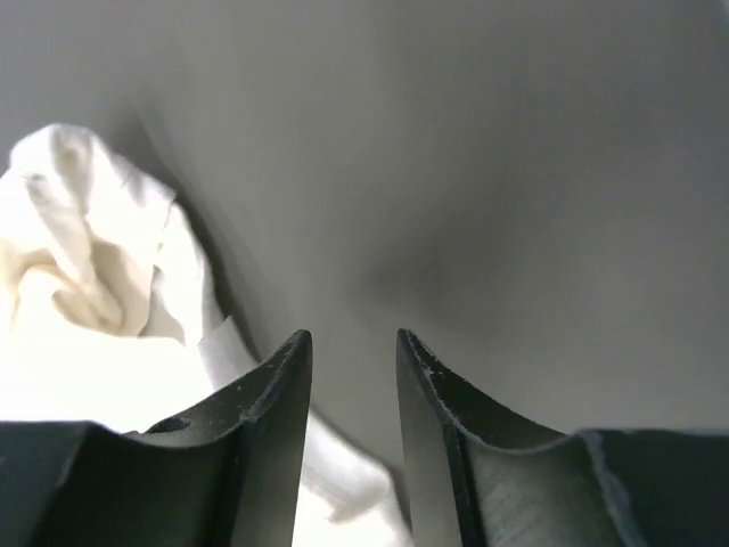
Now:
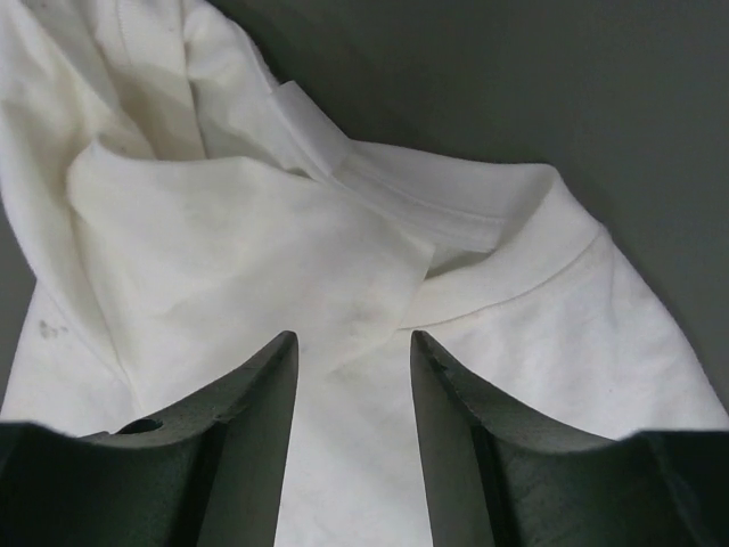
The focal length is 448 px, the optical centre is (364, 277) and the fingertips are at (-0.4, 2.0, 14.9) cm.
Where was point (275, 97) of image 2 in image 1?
[211, 336]
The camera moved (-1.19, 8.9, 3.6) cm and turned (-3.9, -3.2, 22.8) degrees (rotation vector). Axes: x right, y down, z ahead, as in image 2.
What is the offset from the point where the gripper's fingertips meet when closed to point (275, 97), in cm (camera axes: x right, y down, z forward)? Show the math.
In image 1: (211, 336)
Lens distortion: small
Corrected for the turn = (211, 336) rotated by (3.9, 3.2, -22.8) degrees = (267, 354)
Shift in y = 354 − 97 = 257 px
Pixels from centre = 354 − 277 = 77 px
Depth = (focal length × move down − pixels from centre × move ahead) ÷ shift = (448 × 8.9 − 77 × 3.6) ÷ 257 = (3987.2 − 277.2) ÷ 257 = 3710 ÷ 257 = 14.4 cm
Right of the camera = (x − centre x) × depth ÷ focal length = (275 − 364) × 14.4 ÷ 448 = -2.9 cm
Down from the camera = (y − centre y) × depth ÷ focal length = (97 − 277) × 14.4 ÷ 448 = -5.8 cm
From the fingertips = (right, down, depth) − fingertips = (-2.9, -5.8, 14.4) − (-0.4, 2.0, 14.9) = (-2.5, -7.8, -0.5) cm
Between the fingers? no
